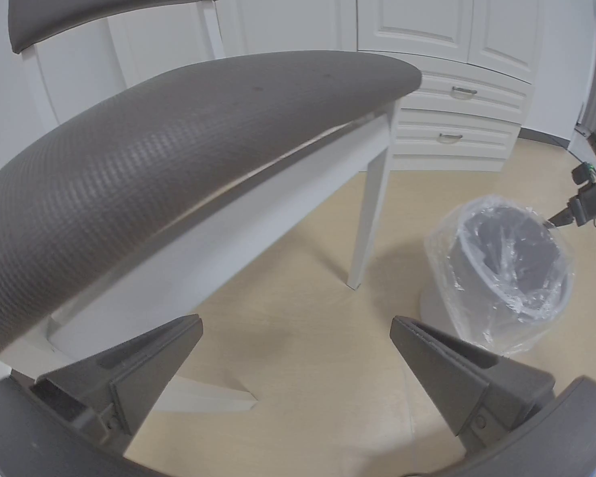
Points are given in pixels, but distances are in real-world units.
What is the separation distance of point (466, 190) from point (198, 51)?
107.8cm

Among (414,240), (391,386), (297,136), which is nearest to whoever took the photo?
(297,136)

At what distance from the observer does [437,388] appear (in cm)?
6.0

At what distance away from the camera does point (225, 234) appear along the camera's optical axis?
0.10 m

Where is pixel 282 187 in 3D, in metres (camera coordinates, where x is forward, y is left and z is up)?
(0.117, 0.009, 0.029)

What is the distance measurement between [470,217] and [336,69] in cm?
38.2

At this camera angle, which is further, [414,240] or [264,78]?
[414,240]

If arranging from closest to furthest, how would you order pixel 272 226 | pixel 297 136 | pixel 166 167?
pixel 166 167 < pixel 297 136 < pixel 272 226

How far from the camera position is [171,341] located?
0.07 m

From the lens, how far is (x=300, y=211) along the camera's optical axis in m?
0.14

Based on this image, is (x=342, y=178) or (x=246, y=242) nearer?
(x=246, y=242)

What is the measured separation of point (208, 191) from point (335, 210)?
0.63 meters

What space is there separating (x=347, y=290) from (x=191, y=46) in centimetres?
82.4

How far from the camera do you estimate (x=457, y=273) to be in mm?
226

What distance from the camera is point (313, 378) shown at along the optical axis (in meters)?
0.36

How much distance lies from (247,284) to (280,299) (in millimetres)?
95

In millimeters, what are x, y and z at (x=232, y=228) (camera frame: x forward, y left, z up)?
(102, 33, 5)

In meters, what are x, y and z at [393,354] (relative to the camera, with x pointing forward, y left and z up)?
(0.373, -0.192, -0.236)

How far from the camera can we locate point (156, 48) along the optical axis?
412 mm

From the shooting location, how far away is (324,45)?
1.480 ft

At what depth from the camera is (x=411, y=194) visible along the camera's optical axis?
68.7 centimetres

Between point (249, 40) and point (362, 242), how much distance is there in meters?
0.64

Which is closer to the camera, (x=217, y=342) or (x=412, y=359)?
(x=412, y=359)
